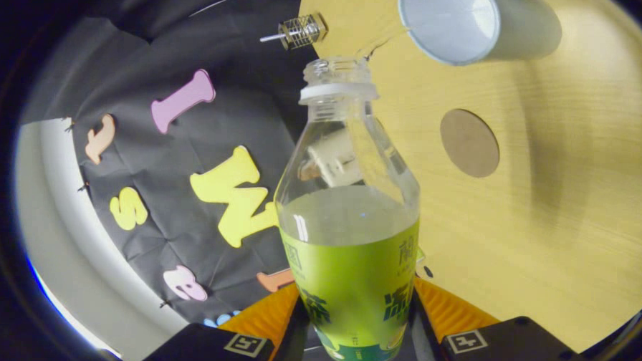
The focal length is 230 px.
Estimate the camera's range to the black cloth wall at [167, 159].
That's 69.4 cm.
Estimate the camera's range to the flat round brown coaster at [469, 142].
That's 27.4 cm.
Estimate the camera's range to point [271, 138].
That's 71.4 cm.
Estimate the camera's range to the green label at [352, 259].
That's 7.6 cm.
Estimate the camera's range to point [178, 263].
That's 77.3 cm.
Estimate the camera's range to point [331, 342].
That's 9.8 cm.
